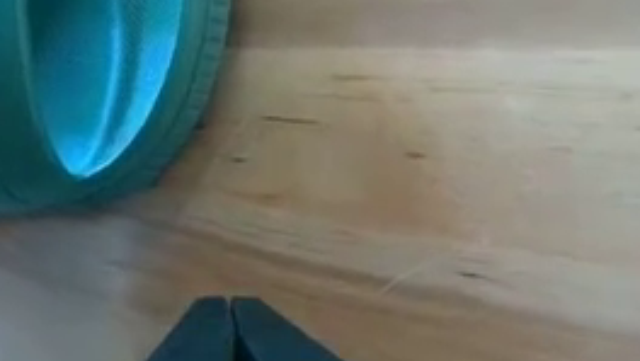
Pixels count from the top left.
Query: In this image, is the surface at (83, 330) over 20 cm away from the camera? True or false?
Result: true
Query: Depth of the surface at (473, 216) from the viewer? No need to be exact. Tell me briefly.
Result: About 19 cm from the camera.
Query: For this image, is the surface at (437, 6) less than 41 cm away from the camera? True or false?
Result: true
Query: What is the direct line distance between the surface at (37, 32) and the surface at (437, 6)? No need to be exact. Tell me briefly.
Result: Straight line: 14 cm.
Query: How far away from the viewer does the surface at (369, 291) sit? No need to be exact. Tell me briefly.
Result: Depth: 21 cm.
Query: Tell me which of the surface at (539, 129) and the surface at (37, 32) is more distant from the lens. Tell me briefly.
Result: That would be the surface at (37, 32).
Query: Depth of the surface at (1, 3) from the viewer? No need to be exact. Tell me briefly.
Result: Close to 22 cm.
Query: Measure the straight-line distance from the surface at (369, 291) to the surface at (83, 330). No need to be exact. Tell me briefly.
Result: roughly 12 cm
